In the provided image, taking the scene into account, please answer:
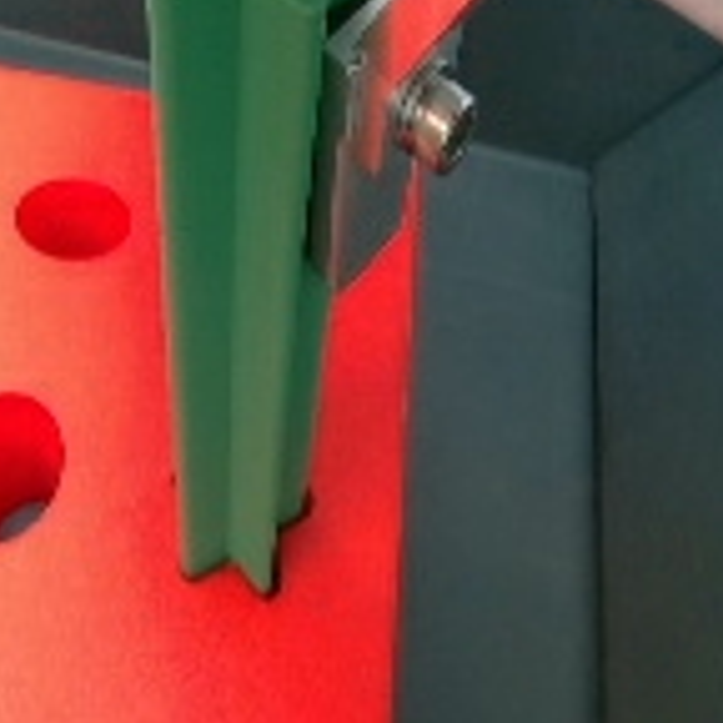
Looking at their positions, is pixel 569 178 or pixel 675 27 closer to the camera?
pixel 675 27

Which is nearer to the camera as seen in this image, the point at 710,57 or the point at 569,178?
the point at 710,57

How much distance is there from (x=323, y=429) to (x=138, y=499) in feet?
0.175

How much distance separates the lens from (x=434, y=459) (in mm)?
282

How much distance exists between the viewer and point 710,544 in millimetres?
247

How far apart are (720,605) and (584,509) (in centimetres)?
5.3

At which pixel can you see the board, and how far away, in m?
(82,695), 0.180 m

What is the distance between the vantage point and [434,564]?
10.40 inches

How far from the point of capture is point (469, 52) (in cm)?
33.1

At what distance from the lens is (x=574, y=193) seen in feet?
1.142

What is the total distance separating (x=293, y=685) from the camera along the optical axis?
0.190 meters

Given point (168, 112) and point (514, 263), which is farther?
point (514, 263)

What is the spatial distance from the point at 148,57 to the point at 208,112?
0.252 meters

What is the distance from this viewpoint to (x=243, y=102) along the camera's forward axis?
0.388 ft

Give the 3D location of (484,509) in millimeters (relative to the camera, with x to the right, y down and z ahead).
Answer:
(41, 38, 276)

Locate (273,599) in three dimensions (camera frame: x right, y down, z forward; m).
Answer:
(-0.023, 0.045, 0.199)

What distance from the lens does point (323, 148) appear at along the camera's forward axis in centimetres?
12.1
